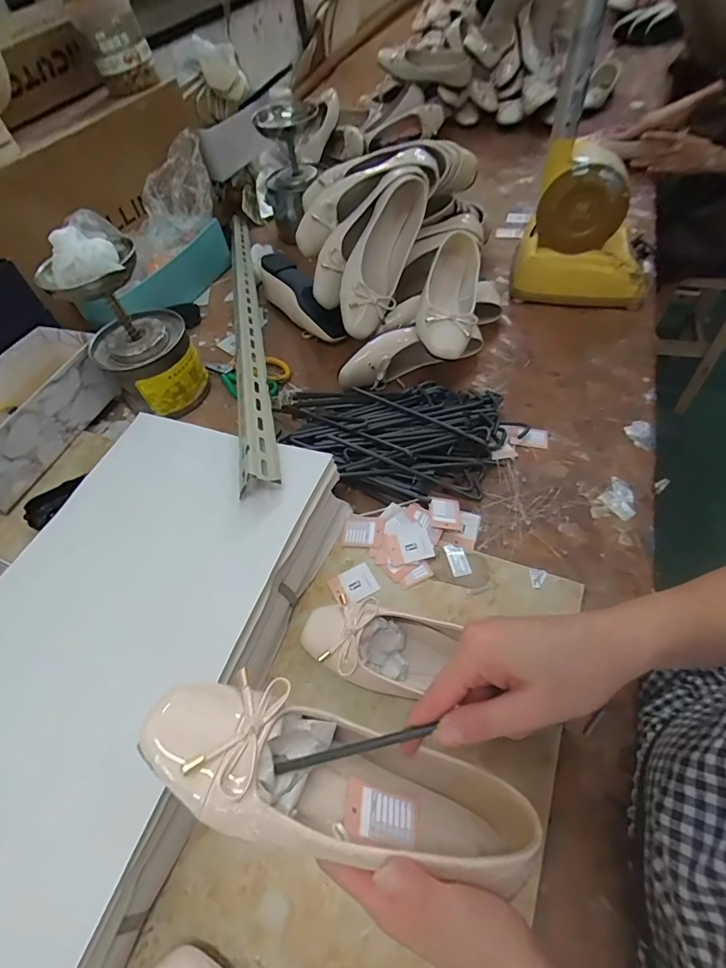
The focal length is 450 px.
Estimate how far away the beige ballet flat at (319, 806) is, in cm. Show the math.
Endpoints: (153, 709), (525, 882)
Actual size ≈ 24.8 cm
Apparent size = √((525 - 153)² + (882 - 709)²) = 410 px
Distance = focal length × actual size / apparent size = 450 × 24.8 / 410 = 27.2 cm
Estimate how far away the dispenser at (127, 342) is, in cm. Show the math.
Endpoints: (61, 232), (191, 410)
Actual size ≈ 31.0 cm
Apparent size = √((191 - 61)² + (410 - 232)²) = 220 px
Distance = focal length × actual size / apparent size = 450 × 31.0 / 220 = 63.4 cm
